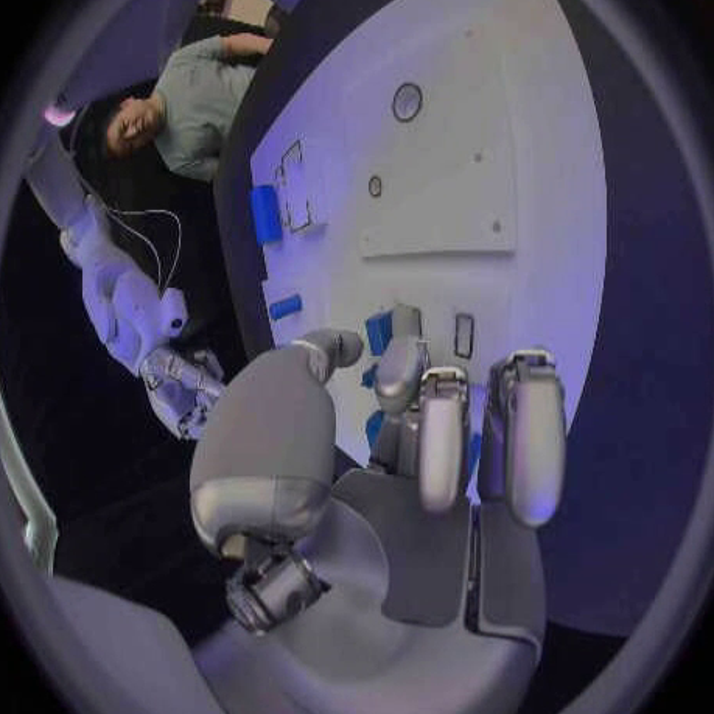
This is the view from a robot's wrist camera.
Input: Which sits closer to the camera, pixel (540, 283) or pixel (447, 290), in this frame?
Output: Pixel (540, 283).
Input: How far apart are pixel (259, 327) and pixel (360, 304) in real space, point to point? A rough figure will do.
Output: About 35 cm.
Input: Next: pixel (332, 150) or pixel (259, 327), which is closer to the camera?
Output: Pixel (332, 150).
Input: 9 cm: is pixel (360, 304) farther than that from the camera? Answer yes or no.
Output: Yes.
